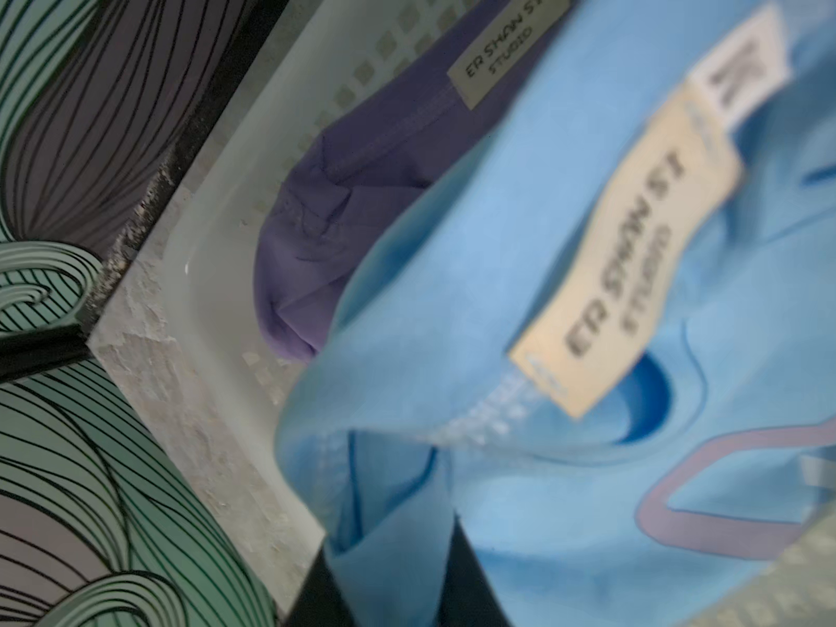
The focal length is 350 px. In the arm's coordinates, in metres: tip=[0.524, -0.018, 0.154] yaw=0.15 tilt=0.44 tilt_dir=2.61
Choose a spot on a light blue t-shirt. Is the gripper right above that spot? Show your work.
Light blue t-shirt: at (631, 510)
Where the gripper would land: (469, 359)
Gap right in the image ≈ 0.068 m
Gap up in the image ≈ -0.017 m
Image right, in the arm's axes = (cos(yaw), sin(yaw)) = (cos(0.15), sin(0.15)) = (0.989, 0.149)
Image up, in the arm's axes = (-sin(yaw), cos(yaw)) = (-0.149, 0.989)
Move = gap right · image right + gap up · image up = 0.068 · (0.989, 0.149) + (-0.017) · (-0.149, 0.989) = (0.070, -0.007) m
New position = tip + move = (0.524, -0.018) + (0.070, -0.007) = (0.594, -0.025) m
Length of the move = √(0.070² + (-0.007)²) = 0.070 m
Lined up (within 0.02 m)? 0.070 ≥ 0.02, so no
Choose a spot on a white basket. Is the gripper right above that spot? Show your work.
White basket: at (363, 40)
Where the gripper would land: (469, 359)
Gap right in the image ≈ -0.026 m
Gap up in the image ≈ 0.128 m
Image right, in the arm's axes = (cos(yaw), sin(yaw)) = (cos(0.15), sin(0.15)) = (0.989, 0.149)
Image up, in the arm's axes = (-sin(yaw), cos(yaw)) = (-0.149, 0.989)
Move = gap right · image right + gap up · image up = -0.026 · (0.989, 0.149) + 0.128 · (-0.149, 0.989) = (-0.045, 0.123) m
New position = tip + move = (0.524, -0.018) + (-0.045, 0.123) = (0.479, 0.105) m
Length of the move = √((-0.045)² + 0.123²) = 0.131 m
Lined up (within 0.02 m)? 0.131 ≥ 0.02, so no
